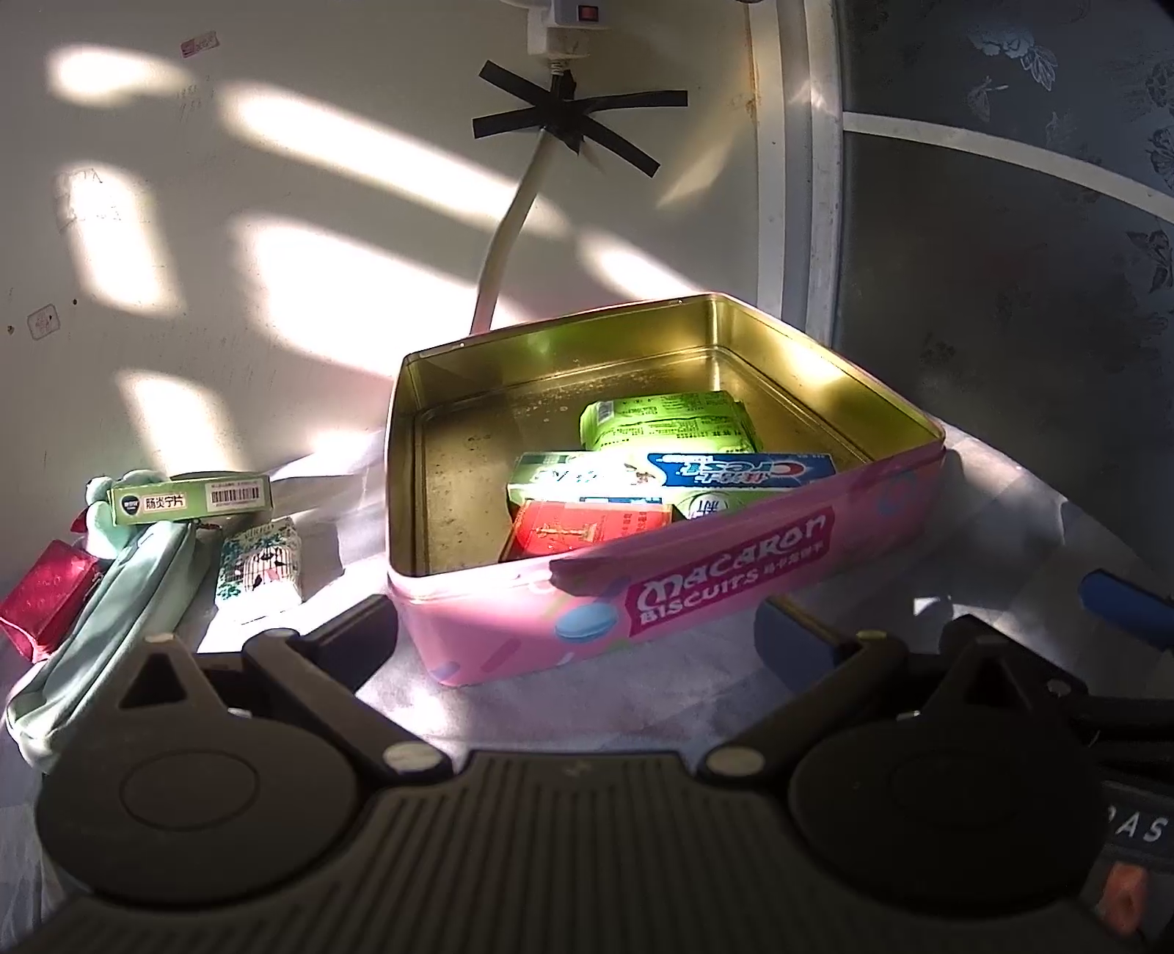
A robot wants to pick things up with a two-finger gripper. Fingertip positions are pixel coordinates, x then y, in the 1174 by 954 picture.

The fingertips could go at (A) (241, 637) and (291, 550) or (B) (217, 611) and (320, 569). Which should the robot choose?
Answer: B

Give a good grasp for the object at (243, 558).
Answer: [[213, 594], [324, 559]]

